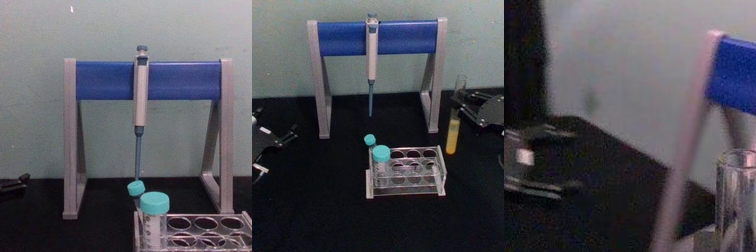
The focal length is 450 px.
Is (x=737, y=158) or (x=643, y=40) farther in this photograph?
(x=643, y=40)

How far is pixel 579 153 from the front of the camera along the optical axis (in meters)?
0.858

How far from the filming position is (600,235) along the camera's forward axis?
0.613 metres

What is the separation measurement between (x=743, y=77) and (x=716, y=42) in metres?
0.055

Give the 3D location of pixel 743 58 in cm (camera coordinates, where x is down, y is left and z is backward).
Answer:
(-6.8, -11.3, -43.7)

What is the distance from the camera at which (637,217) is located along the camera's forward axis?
0.646m

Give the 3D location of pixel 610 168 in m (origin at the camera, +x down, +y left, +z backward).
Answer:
(0.073, 0.031, -0.794)

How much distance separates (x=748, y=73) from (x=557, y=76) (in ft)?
2.430

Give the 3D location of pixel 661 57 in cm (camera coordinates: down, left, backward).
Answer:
(-11.4, -5.3, -74.3)

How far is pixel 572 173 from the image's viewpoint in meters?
0.791

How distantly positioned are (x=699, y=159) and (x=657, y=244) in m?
0.215

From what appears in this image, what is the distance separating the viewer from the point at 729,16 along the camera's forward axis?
0.588 m

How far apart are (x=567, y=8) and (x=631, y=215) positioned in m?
0.521

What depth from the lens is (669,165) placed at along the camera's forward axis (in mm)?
791

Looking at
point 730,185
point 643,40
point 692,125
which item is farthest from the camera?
point 643,40

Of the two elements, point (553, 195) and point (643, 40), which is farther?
point (643, 40)

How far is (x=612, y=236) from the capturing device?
1.994ft

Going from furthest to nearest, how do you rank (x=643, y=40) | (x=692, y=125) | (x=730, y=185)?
1. (x=643, y=40)
2. (x=692, y=125)
3. (x=730, y=185)

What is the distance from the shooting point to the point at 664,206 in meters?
0.516

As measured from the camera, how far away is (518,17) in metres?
1.085

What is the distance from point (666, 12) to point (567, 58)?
396 millimetres

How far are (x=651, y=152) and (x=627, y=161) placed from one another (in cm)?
5.0
